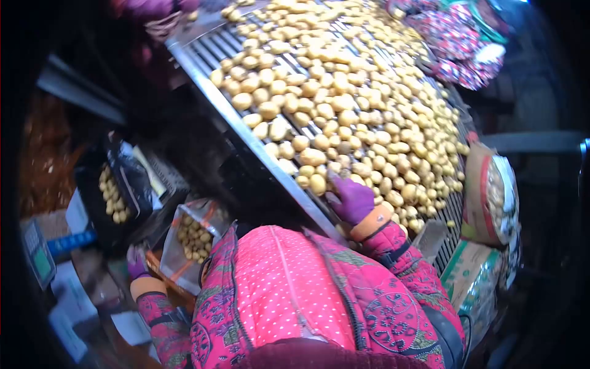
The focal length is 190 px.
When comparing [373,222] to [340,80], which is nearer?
[373,222]

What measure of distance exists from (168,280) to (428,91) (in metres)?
1.285

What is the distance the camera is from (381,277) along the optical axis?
21.4 centimetres

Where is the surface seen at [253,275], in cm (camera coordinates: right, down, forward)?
(-7.5, 13.1, 25.3)

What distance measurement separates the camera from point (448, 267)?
0.633 meters

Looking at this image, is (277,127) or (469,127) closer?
(277,127)

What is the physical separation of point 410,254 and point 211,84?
1.942 ft

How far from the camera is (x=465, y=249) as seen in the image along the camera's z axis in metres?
0.618

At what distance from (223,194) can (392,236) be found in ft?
3.425

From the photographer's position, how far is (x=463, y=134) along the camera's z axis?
739mm

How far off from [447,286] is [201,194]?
1464 millimetres

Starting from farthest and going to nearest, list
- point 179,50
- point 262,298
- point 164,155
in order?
point 164,155, point 179,50, point 262,298

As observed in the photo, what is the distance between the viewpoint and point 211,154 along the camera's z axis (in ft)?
3.653

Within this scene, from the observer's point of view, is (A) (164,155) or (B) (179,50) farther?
(A) (164,155)

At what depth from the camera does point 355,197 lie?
15.52 inches

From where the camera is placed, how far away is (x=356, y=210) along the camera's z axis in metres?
0.397

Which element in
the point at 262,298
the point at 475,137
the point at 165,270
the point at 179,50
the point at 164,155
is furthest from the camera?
the point at 164,155

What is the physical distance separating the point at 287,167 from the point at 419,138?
0.438 metres

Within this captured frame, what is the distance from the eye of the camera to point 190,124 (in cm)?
104.9

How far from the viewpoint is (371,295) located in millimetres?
187

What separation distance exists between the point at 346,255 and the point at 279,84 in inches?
16.62

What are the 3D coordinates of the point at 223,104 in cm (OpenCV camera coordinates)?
(-18.5, -18.9, 37.7)

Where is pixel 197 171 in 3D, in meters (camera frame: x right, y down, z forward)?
(-0.701, -0.103, 1.100)
